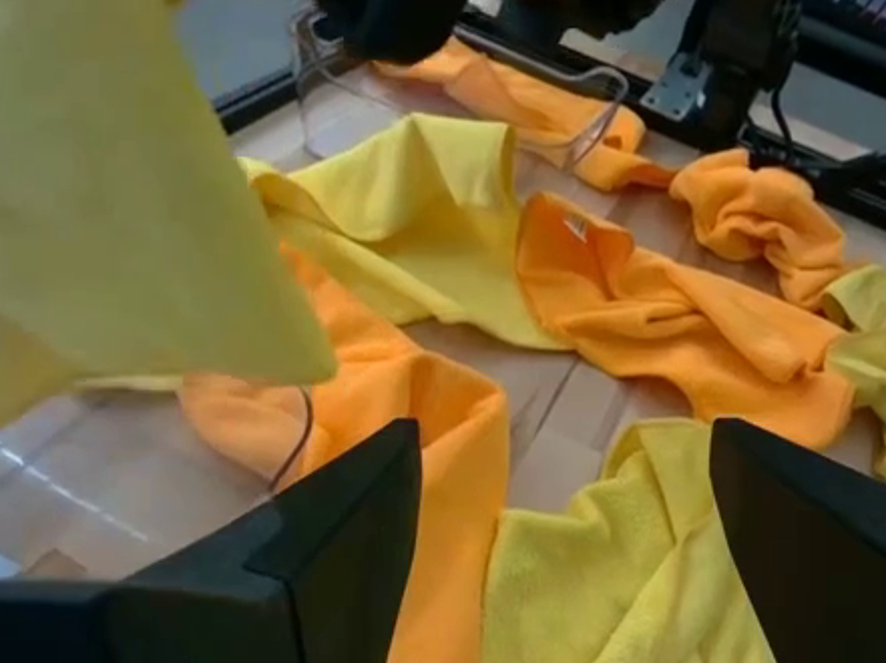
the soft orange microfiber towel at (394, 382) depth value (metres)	0.36
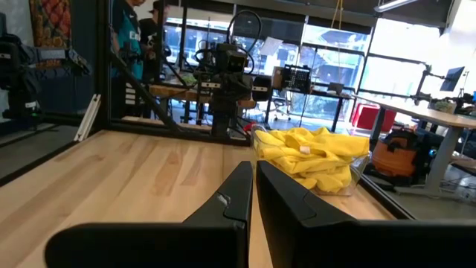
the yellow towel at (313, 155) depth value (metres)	0.51
